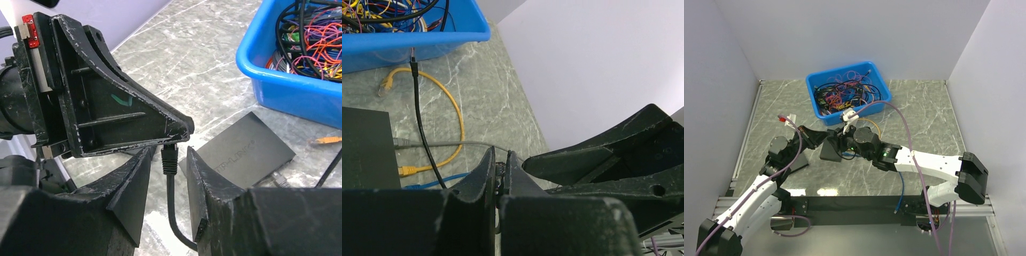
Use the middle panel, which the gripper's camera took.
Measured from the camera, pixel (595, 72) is 729 millimetres away.
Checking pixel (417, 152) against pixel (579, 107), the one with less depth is pixel (417, 152).
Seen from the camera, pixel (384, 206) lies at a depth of 33 millimetres.
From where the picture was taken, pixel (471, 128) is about 484 millimetres away.
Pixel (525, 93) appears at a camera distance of 861 millimetres.
